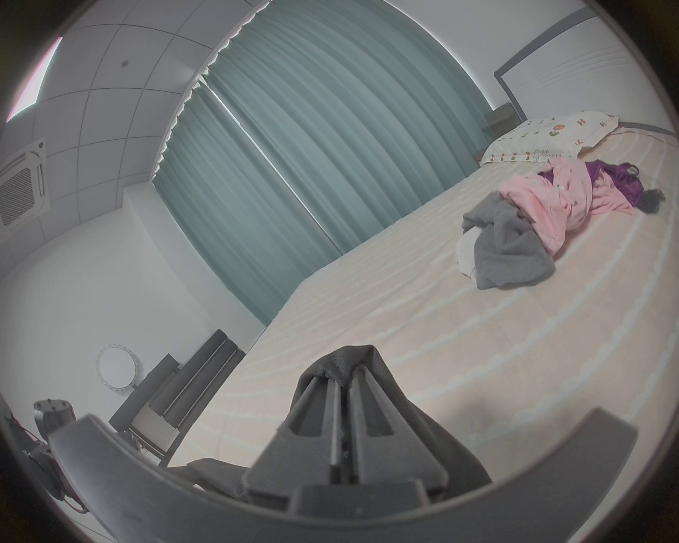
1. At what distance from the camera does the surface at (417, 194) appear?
127.4 cm.
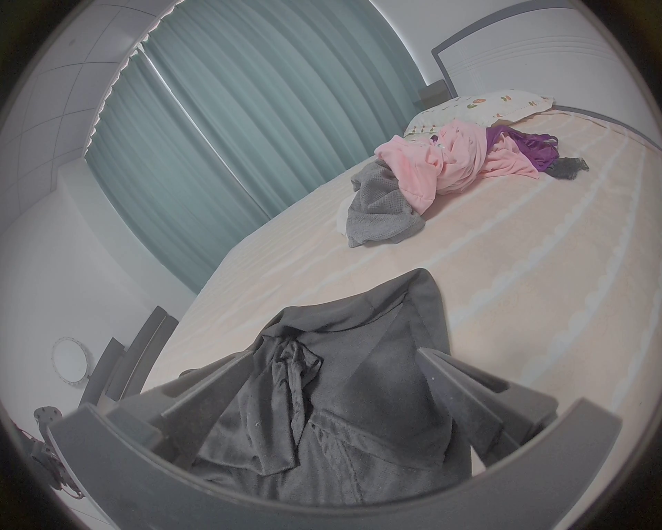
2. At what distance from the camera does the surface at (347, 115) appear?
107.6 cm.
